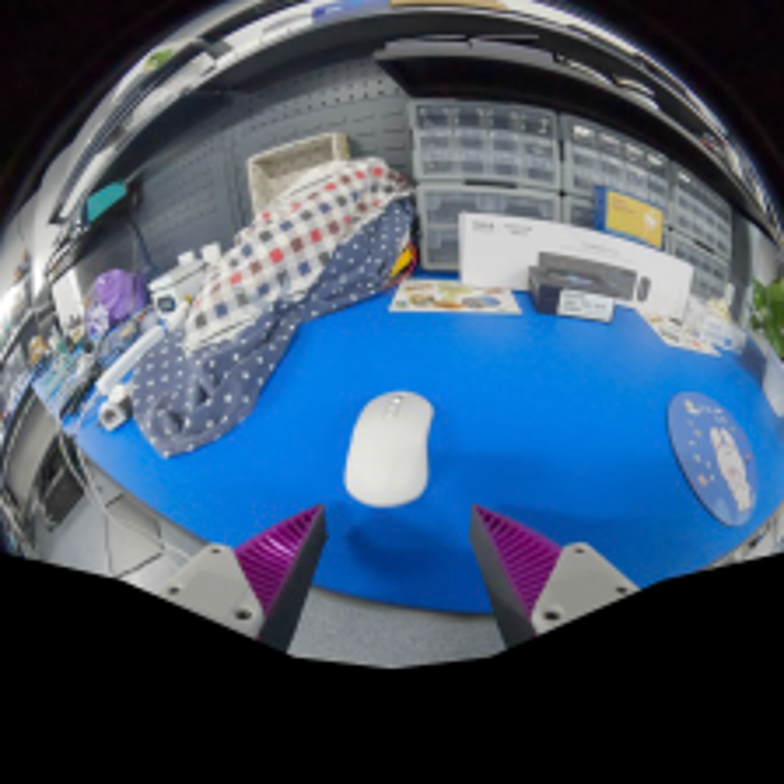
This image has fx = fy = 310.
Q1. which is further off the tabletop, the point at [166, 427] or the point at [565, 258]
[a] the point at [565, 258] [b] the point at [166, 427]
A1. [a] the point at [565, 258]

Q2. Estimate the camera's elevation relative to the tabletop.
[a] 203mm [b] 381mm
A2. [a] 203mm

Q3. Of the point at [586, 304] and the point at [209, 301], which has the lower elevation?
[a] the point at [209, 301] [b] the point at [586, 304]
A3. [b] the point at [586, 304]

